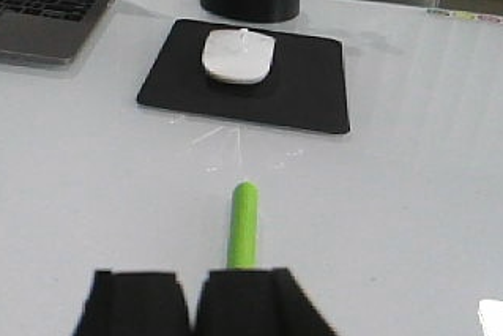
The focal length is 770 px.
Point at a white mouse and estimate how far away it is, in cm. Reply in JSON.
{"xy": [235, 54], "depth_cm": 64.5}
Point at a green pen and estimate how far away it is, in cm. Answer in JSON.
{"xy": [245, 193], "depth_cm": 46.3}
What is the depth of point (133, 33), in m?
0.726
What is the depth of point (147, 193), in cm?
48.0
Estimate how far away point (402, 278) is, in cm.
42.8
